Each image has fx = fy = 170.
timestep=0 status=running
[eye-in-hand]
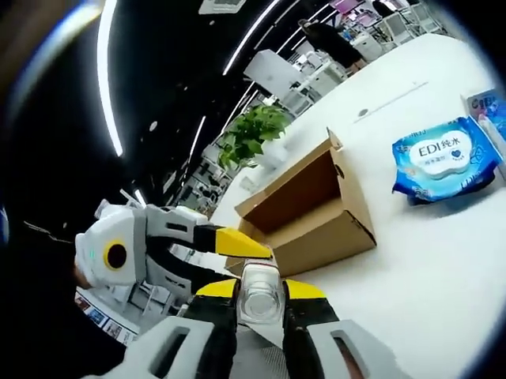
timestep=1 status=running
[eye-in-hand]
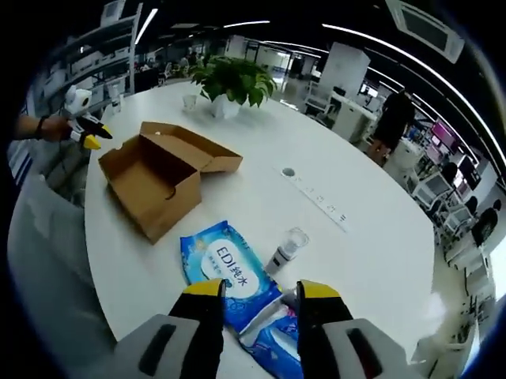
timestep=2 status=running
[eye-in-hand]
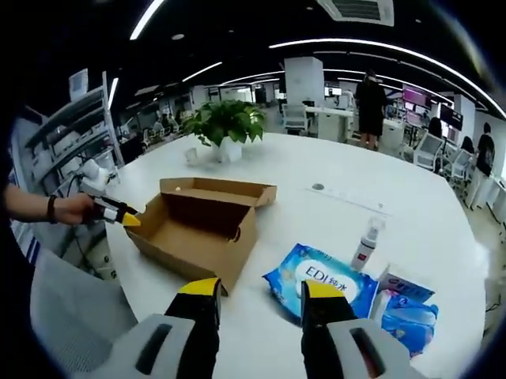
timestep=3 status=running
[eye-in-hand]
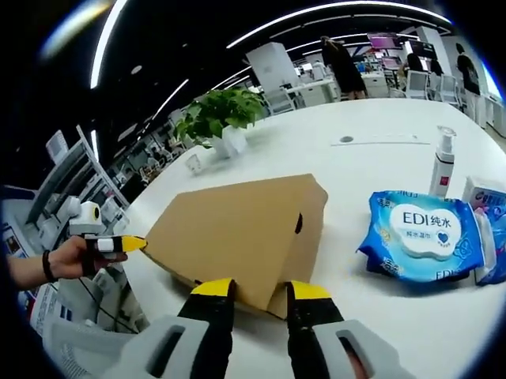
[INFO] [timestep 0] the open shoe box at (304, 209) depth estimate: 37.7 cm
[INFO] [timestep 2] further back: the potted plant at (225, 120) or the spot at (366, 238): the potted plant at (225, 120)
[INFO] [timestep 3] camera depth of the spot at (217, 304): 7.6 cm
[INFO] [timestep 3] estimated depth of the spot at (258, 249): 13.2 cm
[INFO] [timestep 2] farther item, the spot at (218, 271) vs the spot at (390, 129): the spot at (390, 129)
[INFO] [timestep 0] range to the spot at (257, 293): 8.9 cm
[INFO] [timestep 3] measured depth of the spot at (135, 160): 461.0 cm
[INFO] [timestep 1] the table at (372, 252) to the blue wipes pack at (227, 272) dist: 37.6 cm
